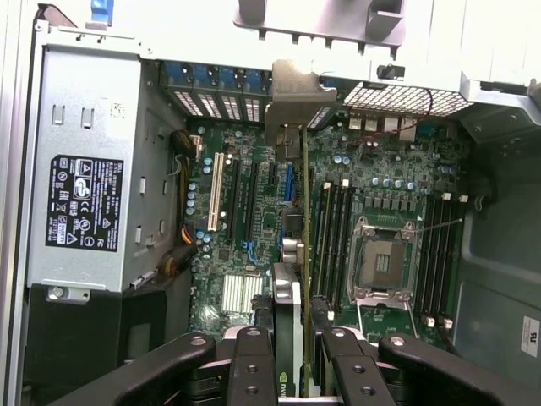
Question: Distance of the spot at pixel (x=477, y=244) from the lens? Roughly is fine. Reply in plain English.
Answer: The spot at pixel (x=477, y=244) is at a depth of 14 in.

Question: I want to know how far the spot at pixel (x=475, y=80) is from the camera. Roughly is fine. Reply in plain English.
Answer: In camera coordinates, the spot at pixel (x=475, y=80) has a depth of 10 in.

Question: farther from camera: the spot at pixel (x=430, y=140) or the spot at pixel (x=34, y=340)? Reply in plain English.
Answer: In terms of distance to the camera, between the spot at pixel (x=430, y=140) and the spot at pixel (x=34, y=340) the larger belongs to the spot at pixel (x=430, y=140).

Question: Measure how far the spot at pixel (x=111, y=251) and the spot at pixel (x=418, y=195) are from each other. Roughly is fine. Reply in plain English.
Answer: The spot at pixel (x=418, y=195) lies at a distance from the spot at pixel (x=111, y=251) of about 13 in.

Question: In this picture, how far from the camera is the spot at pixel (x=418, y=195)? Roughly is fine. Reply in plain English.
Answer: From the lens, the spot at pixel (x=418, y=195) is about 15 in away.

Question: Which is closer: the spot at pixel (x=216, y=194), the spot at pixel (x=111, y=251)? Reply in plain English.
Answer: When the spot at pixel (x=216, y=194) and the spot at pixel (x=111, y=251) are compared by distance to the camera, the closer is the spot at pixel (x=111, y=251).

Question: What's the 3D distance the spot at pixel (x=475, y=80) to the spot at pixel (x=216, y=194)? Roughly is fine. Reply in plain English.
Answer: The direct distance between the spot at pixel (x=475, y=80) and the spot at pixel (x=216, y=194) works out to 10 in.

